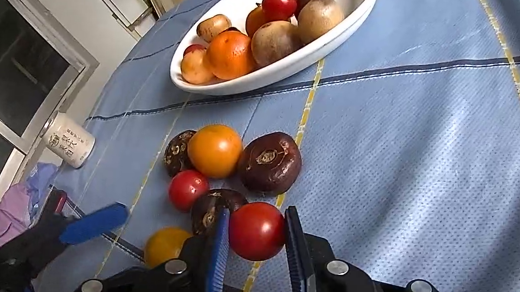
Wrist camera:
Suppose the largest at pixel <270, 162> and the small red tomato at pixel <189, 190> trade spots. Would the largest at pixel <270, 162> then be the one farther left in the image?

Yes

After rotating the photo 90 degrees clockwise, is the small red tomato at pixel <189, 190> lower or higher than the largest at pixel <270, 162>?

Higher

